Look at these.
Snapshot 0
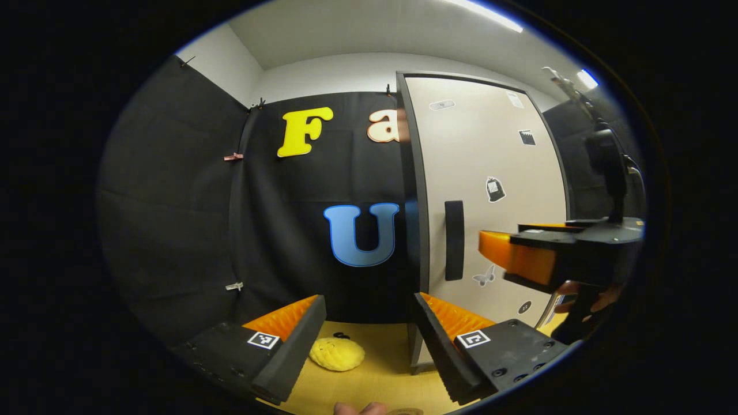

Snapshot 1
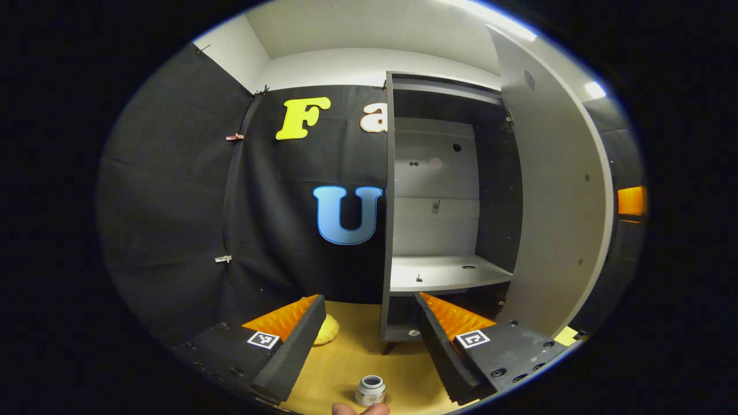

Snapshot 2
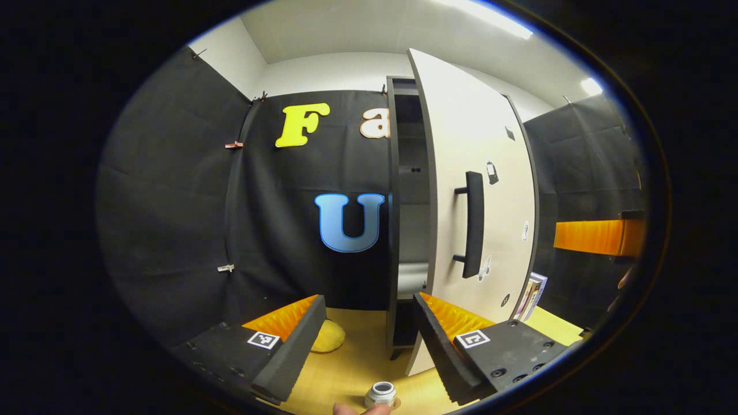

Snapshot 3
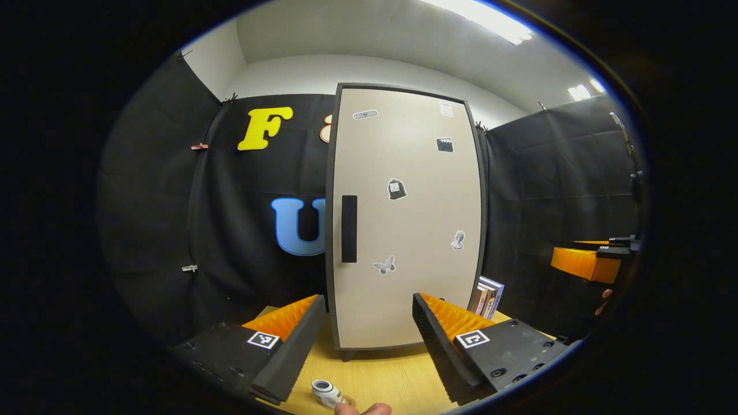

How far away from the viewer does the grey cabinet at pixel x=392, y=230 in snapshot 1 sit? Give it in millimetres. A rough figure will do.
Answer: 382 millimetres.
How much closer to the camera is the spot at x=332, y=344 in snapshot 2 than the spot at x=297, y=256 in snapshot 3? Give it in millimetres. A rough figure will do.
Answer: 346 millimetres.
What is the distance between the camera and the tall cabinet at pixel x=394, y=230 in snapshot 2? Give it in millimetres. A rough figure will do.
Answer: 379 millimetres.
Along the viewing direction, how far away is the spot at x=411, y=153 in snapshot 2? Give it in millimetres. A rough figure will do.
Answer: 662 millimetres.
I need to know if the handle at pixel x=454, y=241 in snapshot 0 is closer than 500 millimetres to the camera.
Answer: Yes.
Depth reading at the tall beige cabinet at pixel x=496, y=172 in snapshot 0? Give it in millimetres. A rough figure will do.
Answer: 285 millimetres.
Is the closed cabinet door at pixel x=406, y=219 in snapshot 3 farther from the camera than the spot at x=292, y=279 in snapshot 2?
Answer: No.
